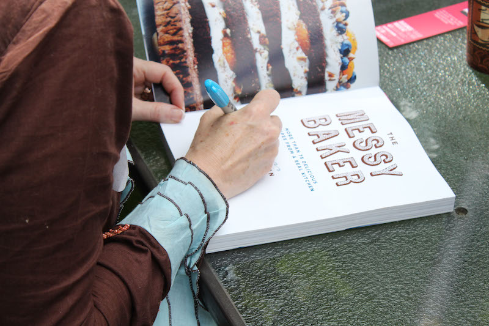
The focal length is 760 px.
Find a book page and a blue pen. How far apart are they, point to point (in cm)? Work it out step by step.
Book page: at (333, 170), depth ≈ 74.7 cm
Blue pen: at (219, 96), depth ≈ 75.0 cm
Offset across the image ≈ 13.3 cm
Depth offset = 75.0 - 74.7 = 0.3 cm
Total distance = √(offset across the image² + depth offset²) = √(13.3² + 0.3²) = 13.3 cm
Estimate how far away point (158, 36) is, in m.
0.836
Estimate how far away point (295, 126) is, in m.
0.808
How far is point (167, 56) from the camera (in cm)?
84.2
